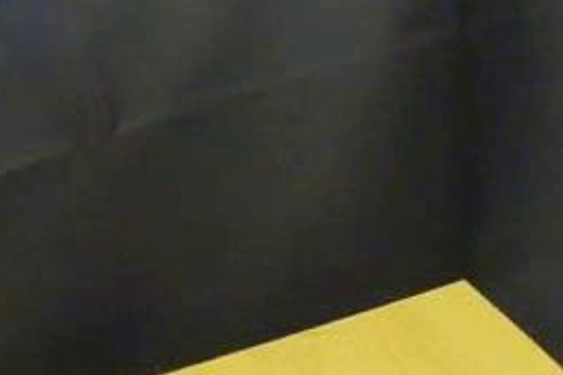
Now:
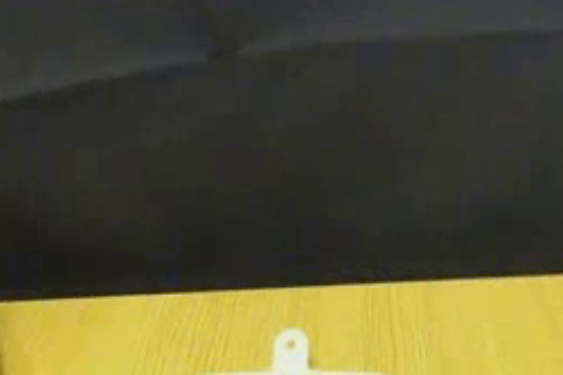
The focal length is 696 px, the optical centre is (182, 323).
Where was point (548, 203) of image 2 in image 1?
[85, 324]
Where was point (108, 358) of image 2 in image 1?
out of view
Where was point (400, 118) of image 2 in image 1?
out of view
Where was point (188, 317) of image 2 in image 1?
out of view
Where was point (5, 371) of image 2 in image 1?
out of view
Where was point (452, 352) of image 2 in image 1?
out of view
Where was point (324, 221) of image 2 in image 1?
out of view
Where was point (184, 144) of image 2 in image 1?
out of view
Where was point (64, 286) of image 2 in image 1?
out of view
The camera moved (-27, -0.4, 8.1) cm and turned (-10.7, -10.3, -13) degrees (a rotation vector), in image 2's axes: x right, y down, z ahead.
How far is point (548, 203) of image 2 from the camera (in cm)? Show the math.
Same point in image 1: (85, 324)
Lens distortion: too large to triangulate
Depth by eye ≈ 52.2 cm
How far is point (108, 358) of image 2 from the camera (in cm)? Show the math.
Same point in image 1: out of view, so can't triangulate
Depth by eye ≈ 49.0 cm
